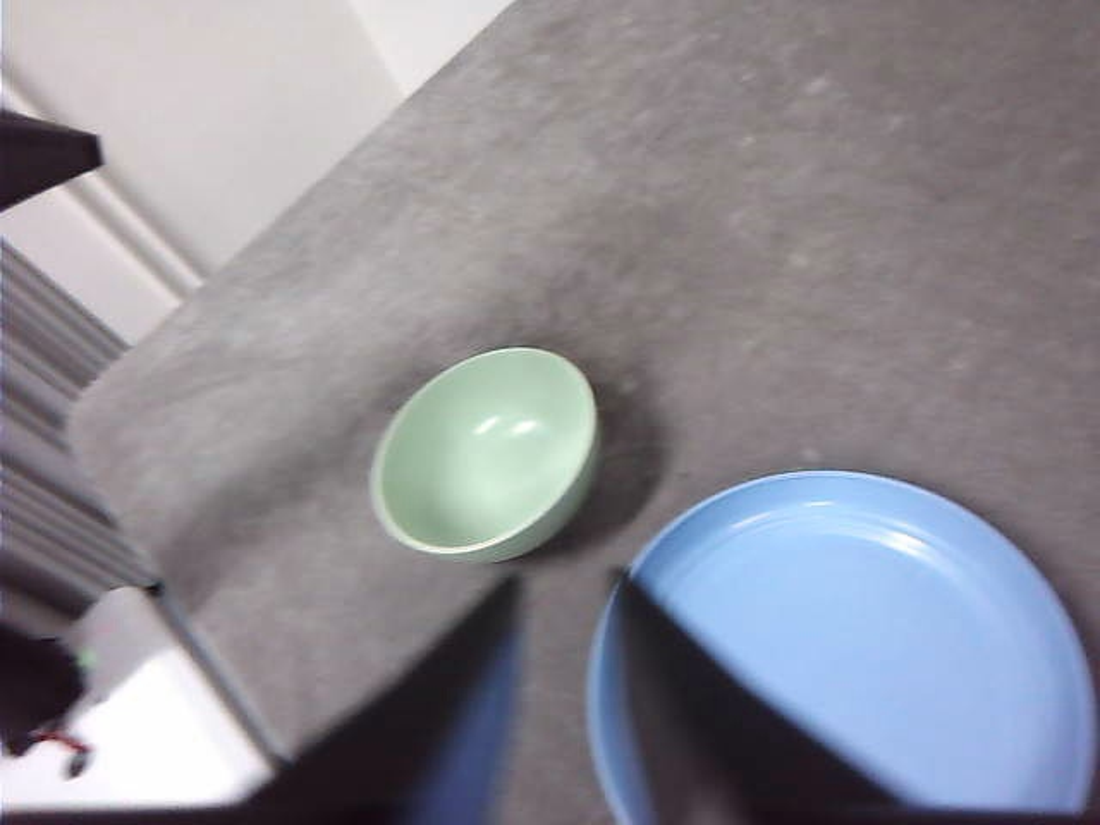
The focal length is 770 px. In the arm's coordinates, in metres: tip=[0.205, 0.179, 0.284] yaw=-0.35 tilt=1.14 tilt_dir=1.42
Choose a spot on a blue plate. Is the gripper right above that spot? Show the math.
Blue plate: at (856, 597)
Where the gripper would land: below the picture
Gap right in the picture ≈ 0.040 m
Gap up in the picture ≈ 0.117 m
Picture right, in the arm's axes = (cos(yaw), sin(yaw)) = (cos(-0.35), sin(-0.35)) = (0.939, -0.343)
Picture up, in the arm's axes = (-sin(yaw), cos(yaw)) = (0.343, 0.939)
Move = gap right × picture right + gap up × picture up = 0.040 × (0.939, -0.343) + 0.117 × (0.343, 0.939) = (0.078, 0.096) m
Target = tip + move = (0.205, 0.179) + (0.078, 0.096) = (0.283, 0.275) m
Distance to move = √(0.078² + 0.096²) = 0.124 m
Lined up (within 0.02 m)? 0.124 ≥ 0.02, so no
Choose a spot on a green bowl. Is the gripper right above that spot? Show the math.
Green bowl: at (483, 468)
Where the gripper would land: below the picture
Gap right in the picture ≈ -0.156 m
Gap up in the picture ≈ 0.237 m
Picture right, in the arm's axes = (cos(yaw), sin(yaw)) = (cos(-0.35), sin(-0.35)) = (0.939, -0.343)
Picture up, in the arm's axes = (-sin(yaw), cos(yaw)) = (0.343, 0.939)
Move = gap right × picture right + gap up × picture up = -0.156 × (0.939, -0.343) + 0.237 × (0.343, 0.939) = (-0.065, 0.276) m
Target = tip + move = (0.205, 0.179) + (-0.065, 0.276) = (0.140, 0.455) m
Distance to move = √((-0.065)² + 0.276²) = 0.284 m
Lined up (within 0.02 m)? 0.284 ≥ 0.02, so no
